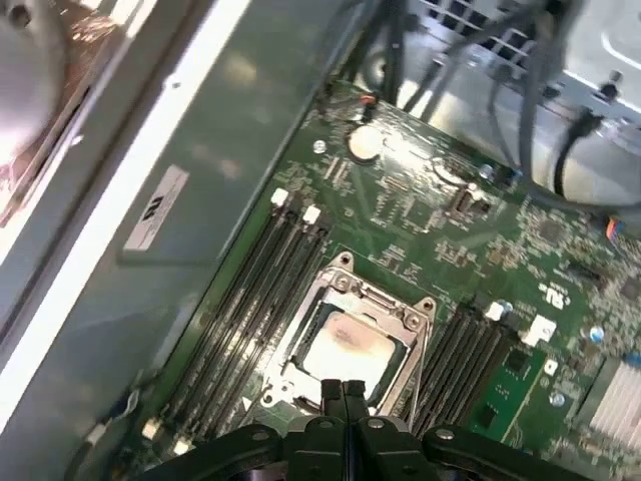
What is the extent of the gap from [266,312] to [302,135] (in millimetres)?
107

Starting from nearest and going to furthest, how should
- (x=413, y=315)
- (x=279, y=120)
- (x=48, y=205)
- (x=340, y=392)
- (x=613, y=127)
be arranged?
(x=48, y=205)
(x=340, y=392)
(x=279, y=120)
(x=413, y=315)
(x=613, y=127)

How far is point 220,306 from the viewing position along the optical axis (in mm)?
234

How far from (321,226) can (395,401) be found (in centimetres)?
11.0

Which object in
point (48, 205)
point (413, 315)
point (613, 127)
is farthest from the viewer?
point (613, 127)

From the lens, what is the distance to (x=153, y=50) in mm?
90

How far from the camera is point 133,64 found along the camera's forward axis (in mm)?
90

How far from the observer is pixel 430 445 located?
0.105m

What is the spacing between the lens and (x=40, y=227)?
0.088 meters

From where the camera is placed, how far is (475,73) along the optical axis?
25.4cm

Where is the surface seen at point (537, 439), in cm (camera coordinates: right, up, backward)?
(12.8, -11.4, -23.0)

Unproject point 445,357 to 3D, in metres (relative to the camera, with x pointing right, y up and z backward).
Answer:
(0.074, -0.065, -0.231)

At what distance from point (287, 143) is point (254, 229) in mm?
54

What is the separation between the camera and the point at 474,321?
23.0 centimetres

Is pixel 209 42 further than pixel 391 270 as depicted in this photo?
No

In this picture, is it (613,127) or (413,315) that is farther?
(613,127)

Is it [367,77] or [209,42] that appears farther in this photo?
[367,77]

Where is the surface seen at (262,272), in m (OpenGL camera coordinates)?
(-0.032, -0.016, -0.234)

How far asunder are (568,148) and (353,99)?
14.0cm

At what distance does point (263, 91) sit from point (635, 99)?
0.487 feet

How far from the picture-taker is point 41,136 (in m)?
0.259

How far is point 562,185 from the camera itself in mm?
245

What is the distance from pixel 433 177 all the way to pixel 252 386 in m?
0.163
